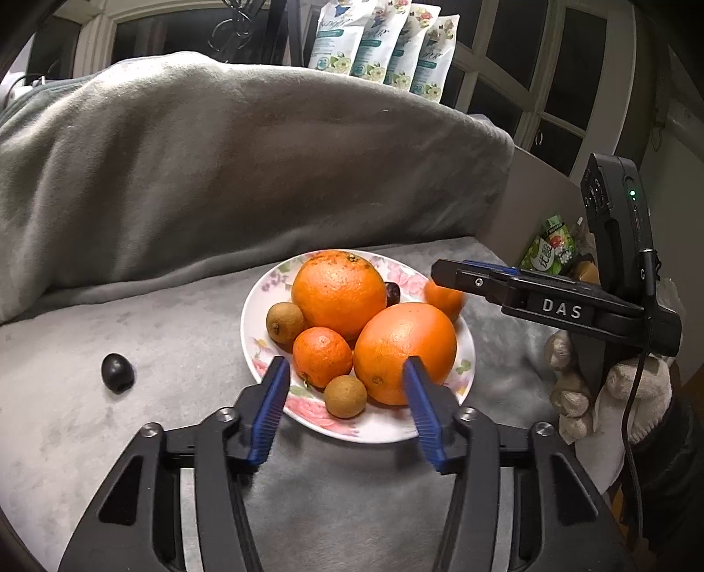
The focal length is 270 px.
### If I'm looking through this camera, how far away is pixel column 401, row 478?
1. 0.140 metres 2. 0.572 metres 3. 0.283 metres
1. 0.140 metres

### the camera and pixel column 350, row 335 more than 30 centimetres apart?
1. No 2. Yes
1. No

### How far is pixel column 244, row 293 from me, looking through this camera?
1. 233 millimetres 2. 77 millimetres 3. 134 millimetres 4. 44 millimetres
1. 233 millimetres

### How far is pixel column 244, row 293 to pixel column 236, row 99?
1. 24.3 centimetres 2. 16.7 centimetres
2. 16.7 centimetres

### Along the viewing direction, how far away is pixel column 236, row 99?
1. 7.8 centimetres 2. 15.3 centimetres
2. 15.3 centimetres

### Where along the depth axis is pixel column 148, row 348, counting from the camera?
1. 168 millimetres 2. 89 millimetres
1. 168 millimetres

